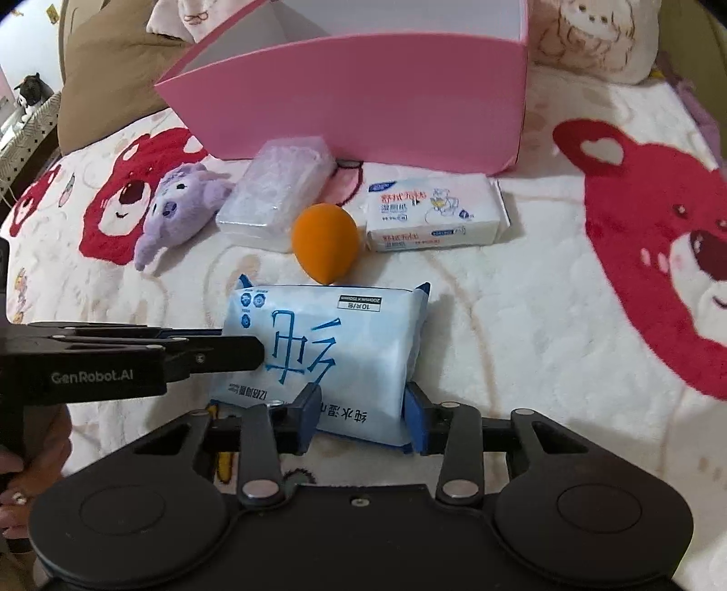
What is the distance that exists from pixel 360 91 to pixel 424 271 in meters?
0.12

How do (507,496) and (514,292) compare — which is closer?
(507,496)

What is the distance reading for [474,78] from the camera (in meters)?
0.14

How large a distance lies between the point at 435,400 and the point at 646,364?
0.12 m

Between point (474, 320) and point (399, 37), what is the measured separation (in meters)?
0.15

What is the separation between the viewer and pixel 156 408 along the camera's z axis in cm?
19.7

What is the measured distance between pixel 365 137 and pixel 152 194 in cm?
25.4

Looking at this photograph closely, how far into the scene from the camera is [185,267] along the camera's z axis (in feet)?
0.81

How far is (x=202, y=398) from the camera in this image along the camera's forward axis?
19.2 cm

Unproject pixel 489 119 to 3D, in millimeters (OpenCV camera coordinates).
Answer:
(73, -111, 161)

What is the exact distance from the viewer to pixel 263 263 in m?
0.23

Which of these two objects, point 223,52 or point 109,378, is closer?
point 109,378

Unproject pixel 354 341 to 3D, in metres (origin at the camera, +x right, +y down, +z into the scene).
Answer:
(-0.003, 0.012, 0.144)

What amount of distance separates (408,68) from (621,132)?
19.4 centimetres

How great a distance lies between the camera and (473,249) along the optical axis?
18.7 cm

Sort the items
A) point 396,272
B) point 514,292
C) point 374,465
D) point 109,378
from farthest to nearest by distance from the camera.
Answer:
1. point 396,272
2. point 514,292
3. point 374,465
4. point 109,378

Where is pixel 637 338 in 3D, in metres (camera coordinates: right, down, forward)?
(0.150, 0.013, 0.138)

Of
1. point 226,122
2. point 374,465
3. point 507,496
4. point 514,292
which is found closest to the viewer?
point 507,496

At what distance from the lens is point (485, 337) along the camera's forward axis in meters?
0.17

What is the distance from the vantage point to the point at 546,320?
6.24 inches

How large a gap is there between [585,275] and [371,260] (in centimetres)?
12.8

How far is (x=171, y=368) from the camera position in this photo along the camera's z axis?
11.9 centimetres
